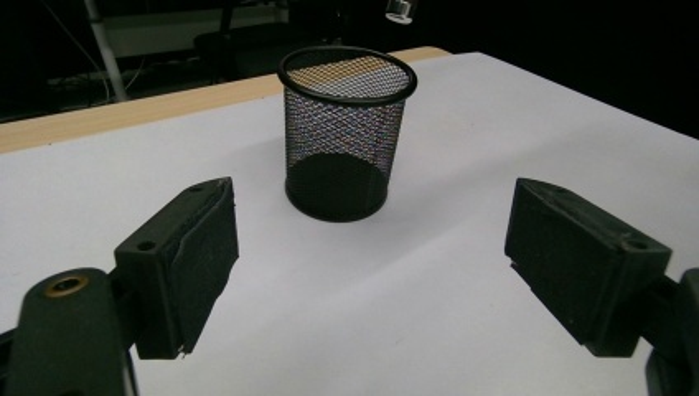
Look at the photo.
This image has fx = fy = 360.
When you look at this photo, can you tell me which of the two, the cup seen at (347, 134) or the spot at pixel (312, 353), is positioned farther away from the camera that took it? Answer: cup seen at (347, 134)
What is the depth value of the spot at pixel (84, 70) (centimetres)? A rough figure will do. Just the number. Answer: 163
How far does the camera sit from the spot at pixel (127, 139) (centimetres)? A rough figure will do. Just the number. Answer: 32
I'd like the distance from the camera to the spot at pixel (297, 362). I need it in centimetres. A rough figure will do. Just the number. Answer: 19
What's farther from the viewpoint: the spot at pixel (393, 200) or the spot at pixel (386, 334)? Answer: spot at pixel (393, 200)
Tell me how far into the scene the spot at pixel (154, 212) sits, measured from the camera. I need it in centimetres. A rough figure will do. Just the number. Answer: 26
